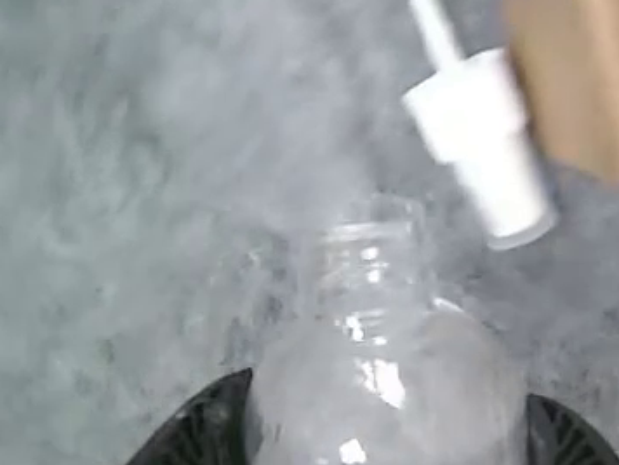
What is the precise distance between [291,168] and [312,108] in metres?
0.01

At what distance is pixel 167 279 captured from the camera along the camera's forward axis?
0.20 meters

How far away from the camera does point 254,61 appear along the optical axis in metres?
0.19

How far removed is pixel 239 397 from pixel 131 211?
0.08 meters

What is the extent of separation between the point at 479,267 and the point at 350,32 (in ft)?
0.22

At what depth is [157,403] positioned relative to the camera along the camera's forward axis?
0.20 m

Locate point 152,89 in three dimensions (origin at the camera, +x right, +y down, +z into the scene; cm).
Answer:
(-3.6, -3.3, 19.2)

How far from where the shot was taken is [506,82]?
184 mm

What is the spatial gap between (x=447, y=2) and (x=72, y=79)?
9.0 centimetres

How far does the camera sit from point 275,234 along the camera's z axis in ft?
0.65

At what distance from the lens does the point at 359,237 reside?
0.661 ft

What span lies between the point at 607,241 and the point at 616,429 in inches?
2.16

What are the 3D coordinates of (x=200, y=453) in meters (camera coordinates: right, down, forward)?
(-0.016, 0.032, 0.115)

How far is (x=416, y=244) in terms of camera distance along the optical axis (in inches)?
8.01

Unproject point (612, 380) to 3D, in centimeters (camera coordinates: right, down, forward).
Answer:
(8.5, 4.1, 21.0)

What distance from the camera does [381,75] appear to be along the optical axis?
0.648 ft

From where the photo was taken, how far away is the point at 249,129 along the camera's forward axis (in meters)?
0.20

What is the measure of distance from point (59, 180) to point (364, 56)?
0.08 meters
